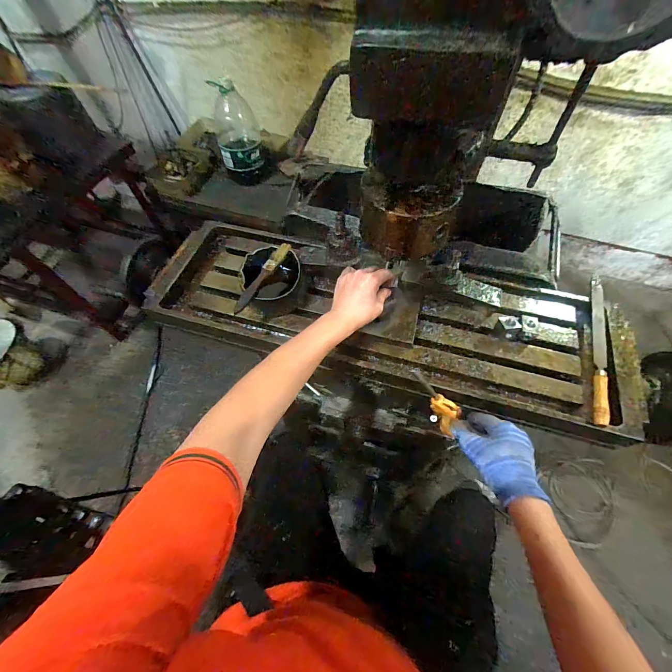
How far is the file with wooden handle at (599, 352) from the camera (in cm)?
50.4
